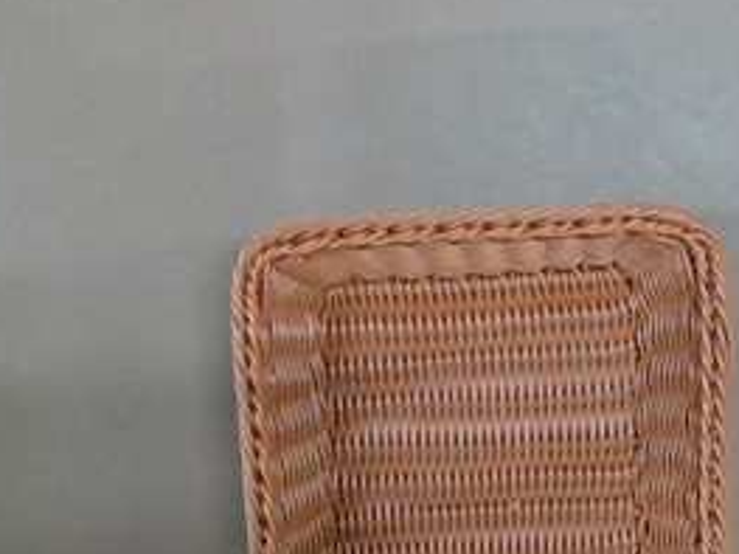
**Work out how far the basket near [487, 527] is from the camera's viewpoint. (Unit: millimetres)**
590 mm

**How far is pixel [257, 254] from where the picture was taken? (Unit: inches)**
21.4 in

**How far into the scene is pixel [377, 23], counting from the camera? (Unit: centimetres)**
58.6 cm

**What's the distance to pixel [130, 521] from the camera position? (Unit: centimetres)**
61.3 cm

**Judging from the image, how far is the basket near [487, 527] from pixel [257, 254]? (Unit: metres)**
0.195 m

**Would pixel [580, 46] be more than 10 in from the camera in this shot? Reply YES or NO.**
YES

